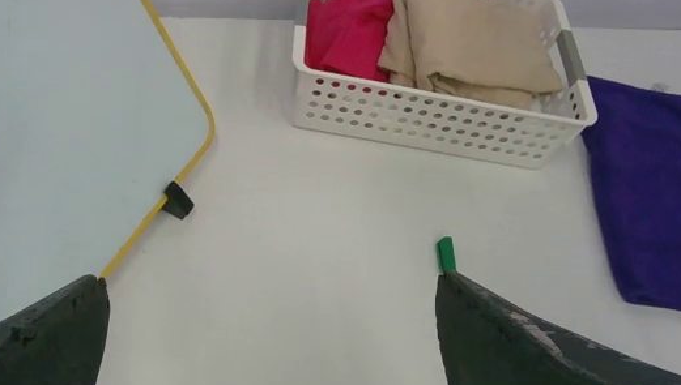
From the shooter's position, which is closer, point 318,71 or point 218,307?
point 218,307

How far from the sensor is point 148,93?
0.439m

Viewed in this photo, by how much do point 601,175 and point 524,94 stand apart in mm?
124

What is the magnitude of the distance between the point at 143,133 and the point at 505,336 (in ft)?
1.259

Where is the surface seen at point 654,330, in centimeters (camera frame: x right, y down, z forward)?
(27.8, 12.5, 53.1)

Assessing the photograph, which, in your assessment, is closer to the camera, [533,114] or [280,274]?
[280,274]

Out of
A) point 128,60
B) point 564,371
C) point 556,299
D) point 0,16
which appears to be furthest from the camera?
point 556,299

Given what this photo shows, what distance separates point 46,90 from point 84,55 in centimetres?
4.1

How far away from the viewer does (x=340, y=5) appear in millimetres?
607

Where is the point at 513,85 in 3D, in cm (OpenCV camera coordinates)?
(16.5, -10.4, 57.5)

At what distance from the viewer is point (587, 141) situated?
0.653 m

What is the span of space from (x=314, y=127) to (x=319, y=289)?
0.181 m

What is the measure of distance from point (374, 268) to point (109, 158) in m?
0.241

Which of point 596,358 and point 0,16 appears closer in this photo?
point 596,358

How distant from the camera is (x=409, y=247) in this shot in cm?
52.2

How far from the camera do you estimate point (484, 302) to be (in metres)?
0.126

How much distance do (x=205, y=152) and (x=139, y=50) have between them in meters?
0.108

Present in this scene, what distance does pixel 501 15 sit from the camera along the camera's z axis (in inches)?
24.29

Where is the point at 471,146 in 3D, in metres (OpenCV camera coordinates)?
(0.129, -0.045, 0.590)

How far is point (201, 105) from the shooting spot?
492 mm

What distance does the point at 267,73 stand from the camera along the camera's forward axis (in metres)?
0.618

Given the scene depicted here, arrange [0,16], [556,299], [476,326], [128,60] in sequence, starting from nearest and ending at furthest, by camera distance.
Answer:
[476,326] < [0,16] < [128,60] < [556,299]

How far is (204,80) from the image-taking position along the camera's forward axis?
0.592 meters
